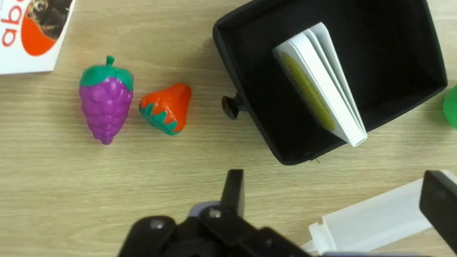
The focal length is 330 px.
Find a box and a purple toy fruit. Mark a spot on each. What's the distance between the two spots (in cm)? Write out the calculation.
Box: at (374, 14), depth ≈ 32.4 cm
Purple toy fruit: at (106, 81), depth ≈ 27.9 cm
Offset in the image plane ≈ 25.3 cm
Depth offset = 32.4 − 27.9 = 4.5 cm
Distance = √(offset in the image plane² + depth offset²) = √(25.3² + 4.5²) = 25.7 cm
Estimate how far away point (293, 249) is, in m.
0.09
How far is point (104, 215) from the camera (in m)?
0.35
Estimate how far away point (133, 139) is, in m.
0.34
